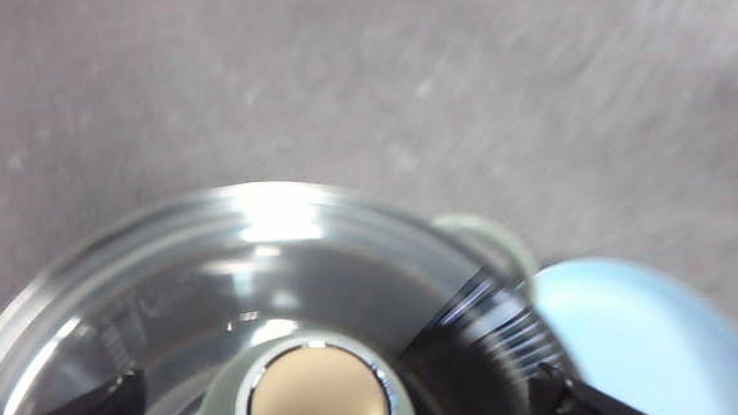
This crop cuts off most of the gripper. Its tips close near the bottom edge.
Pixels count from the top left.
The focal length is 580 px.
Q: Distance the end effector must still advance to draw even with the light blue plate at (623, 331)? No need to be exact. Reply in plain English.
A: The gripper's remaining advance to be level with the light blue plate at (623, 331) is 269 mm.
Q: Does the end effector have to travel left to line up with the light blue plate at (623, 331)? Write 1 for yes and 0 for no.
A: 0
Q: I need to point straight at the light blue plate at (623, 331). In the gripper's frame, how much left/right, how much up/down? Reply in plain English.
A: In gripper coordinates, pointing the fingers straight at the light blue plate at (623, 331) calls for a shift of 202 mm right and 117 mm down.
